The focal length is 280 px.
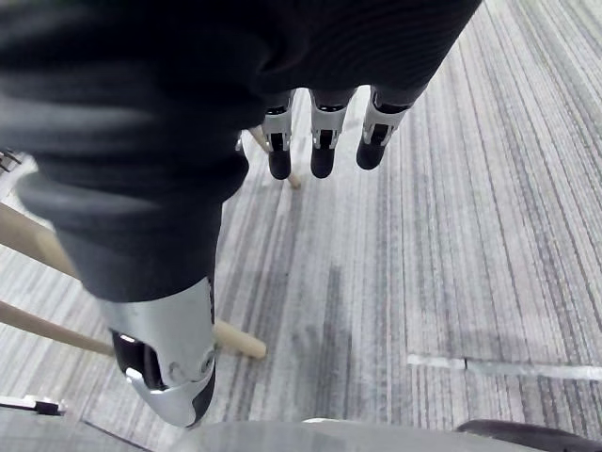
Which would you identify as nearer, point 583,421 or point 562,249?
point 583,421

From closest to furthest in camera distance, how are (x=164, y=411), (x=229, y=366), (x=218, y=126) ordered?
(x=218, y=126)
(x=164, y=411)
(x=229, y=366)

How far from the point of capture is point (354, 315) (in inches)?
15.38

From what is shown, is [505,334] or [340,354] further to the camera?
[340,354]

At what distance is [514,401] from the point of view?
0.267 metres

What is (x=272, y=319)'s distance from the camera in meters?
0.455

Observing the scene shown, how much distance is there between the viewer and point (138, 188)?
0.146ft

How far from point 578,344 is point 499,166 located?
244 mm

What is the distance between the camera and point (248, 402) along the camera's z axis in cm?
40.1

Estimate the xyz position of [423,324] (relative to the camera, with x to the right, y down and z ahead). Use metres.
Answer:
(0.157, 0.106, 0.342)

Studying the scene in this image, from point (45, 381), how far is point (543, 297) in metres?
1.023

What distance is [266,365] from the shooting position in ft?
1.370

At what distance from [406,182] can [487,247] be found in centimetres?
16.3

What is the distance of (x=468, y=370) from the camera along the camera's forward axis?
297 millimetres

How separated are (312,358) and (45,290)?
3.597ft

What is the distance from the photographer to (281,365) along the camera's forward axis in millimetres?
406

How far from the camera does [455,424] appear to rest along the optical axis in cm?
28.1

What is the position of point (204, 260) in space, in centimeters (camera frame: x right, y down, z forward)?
(-1.9, 0.5, 6.2)

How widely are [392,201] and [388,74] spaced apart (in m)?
0.415

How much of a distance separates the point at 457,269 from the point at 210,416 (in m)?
0.402

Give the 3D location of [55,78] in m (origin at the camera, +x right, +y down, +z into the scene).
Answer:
(-0.031, -0.020, 0.036)

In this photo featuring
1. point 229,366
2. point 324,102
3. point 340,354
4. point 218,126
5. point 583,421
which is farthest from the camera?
point 229,366

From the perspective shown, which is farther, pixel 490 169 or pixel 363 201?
pixel 363 201
